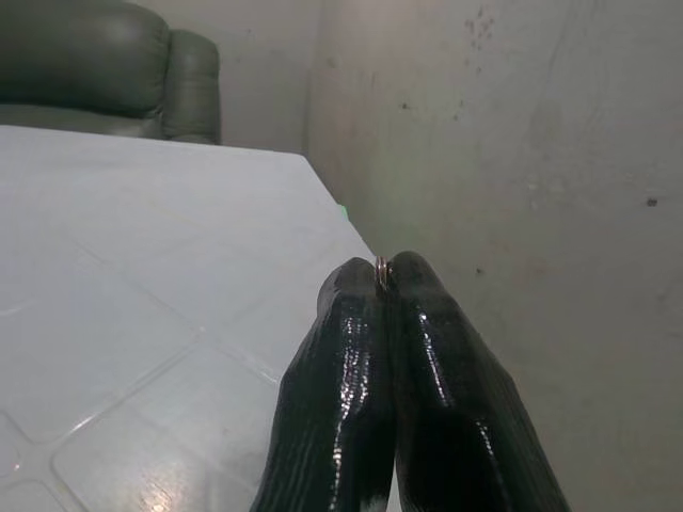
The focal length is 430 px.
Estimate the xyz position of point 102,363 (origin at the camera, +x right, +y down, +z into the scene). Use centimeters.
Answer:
(-14.2, 6.9, 26.2)

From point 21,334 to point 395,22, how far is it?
0.933 m

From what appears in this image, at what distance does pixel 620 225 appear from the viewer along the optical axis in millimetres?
427

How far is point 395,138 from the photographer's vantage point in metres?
0.919

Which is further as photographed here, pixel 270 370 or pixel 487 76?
pixel 487 76

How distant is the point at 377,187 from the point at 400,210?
5.25 inches

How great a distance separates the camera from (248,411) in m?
0.244

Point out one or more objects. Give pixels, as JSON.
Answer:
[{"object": "thin metal ring", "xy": [381, 272]}]

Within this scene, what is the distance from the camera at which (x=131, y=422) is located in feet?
0.737

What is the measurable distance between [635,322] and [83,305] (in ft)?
1.544

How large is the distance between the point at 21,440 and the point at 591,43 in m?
0.588

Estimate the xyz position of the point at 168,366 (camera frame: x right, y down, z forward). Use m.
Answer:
(-0.105, 0.072, 0.267)

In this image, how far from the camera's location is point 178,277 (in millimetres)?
369

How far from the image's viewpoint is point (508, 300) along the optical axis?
22.69 inches

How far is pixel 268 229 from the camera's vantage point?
49.6 centimetres

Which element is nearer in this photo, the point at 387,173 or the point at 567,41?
the point at 567,41

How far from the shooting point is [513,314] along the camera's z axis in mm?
566

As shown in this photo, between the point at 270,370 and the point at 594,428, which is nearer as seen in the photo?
the point at 270,370
